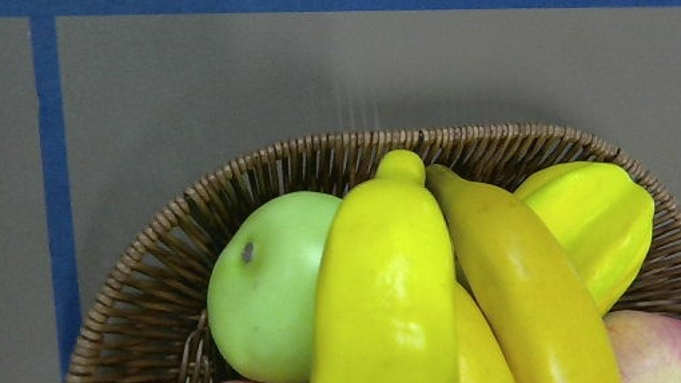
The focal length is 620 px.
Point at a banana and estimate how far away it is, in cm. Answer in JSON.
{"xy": [534, 299], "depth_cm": 20.0}
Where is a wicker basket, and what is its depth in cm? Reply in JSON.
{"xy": [144, 354], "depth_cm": 24.5}
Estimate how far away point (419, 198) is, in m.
0.160
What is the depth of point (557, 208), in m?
0.252
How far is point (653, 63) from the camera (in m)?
0.360
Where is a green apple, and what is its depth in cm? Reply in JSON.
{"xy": [261, 294], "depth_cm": 21.9}
